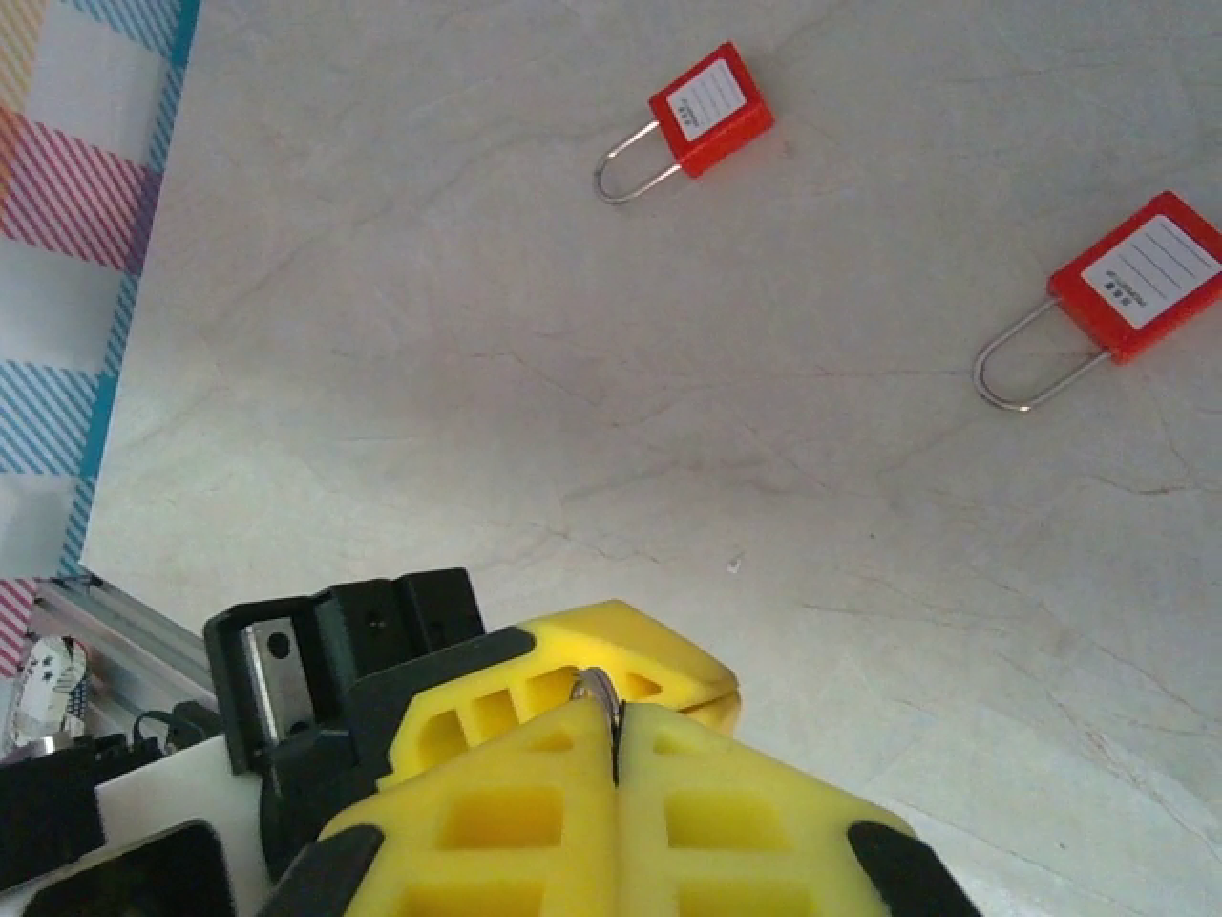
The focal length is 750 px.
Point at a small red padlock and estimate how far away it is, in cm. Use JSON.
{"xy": [1152, 276], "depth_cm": 25.1}
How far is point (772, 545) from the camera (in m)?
0.327
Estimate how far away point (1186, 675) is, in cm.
25.5
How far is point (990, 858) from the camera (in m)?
0.279
